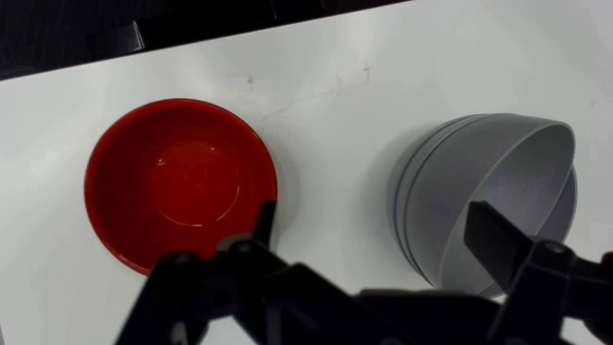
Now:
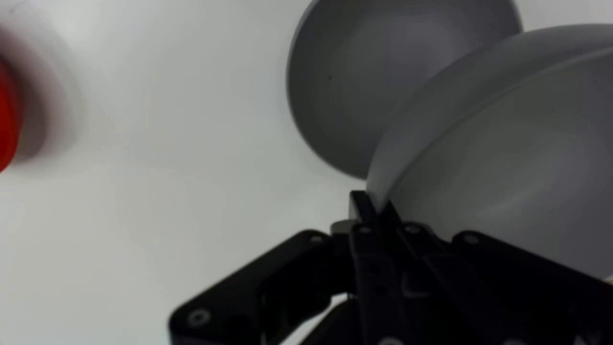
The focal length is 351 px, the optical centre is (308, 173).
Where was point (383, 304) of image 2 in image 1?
on the gripper
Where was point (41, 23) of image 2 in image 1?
[290, 138]
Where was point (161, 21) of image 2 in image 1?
[389, 139]
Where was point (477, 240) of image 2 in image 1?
on the gripper
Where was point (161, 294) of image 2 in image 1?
out of view
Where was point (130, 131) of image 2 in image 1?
[339, 234]
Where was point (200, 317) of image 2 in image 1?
on the gripper
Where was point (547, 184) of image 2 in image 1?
out of view
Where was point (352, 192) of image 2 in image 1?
on the gripper
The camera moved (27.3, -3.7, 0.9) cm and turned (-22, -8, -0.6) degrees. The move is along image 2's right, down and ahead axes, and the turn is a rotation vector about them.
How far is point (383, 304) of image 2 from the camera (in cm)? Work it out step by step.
Match in image 1: it moves with the camera, so can't triangulate
Depth ≈ 8.2 cm
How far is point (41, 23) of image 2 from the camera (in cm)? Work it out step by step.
Match in image 1: (290, 138)
Lens distortion: small
With the camera's turn undone = (290, 138) rotated by (22, 8, 0.6) degrees = (342, -12)
Parallax in x = 342 - 41 = 301 px
Pixels from centre = 342 - 308 = 34 px
Depth = (focal length × move right - pixels from centre × move ahead) / parallax = (351 × 27.3 - 34 × 0.9) / 301 = (9582.3 - 30.6) / 301 = 9551.7 / 301 = 31.7 cm
